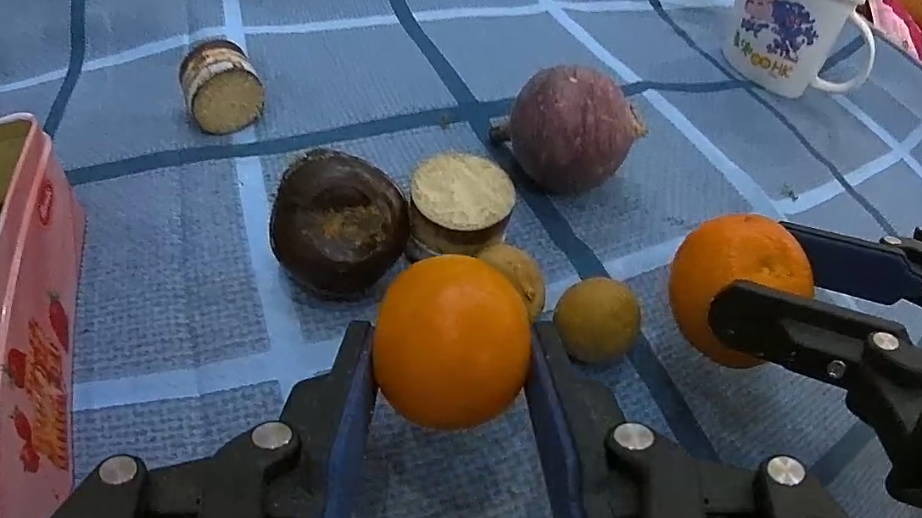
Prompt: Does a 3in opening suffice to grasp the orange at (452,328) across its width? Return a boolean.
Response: True

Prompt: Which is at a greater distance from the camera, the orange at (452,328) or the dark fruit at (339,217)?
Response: The more distant is the dark fruit.

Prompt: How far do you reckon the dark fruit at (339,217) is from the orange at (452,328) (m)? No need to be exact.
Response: Looks like 0.06m.

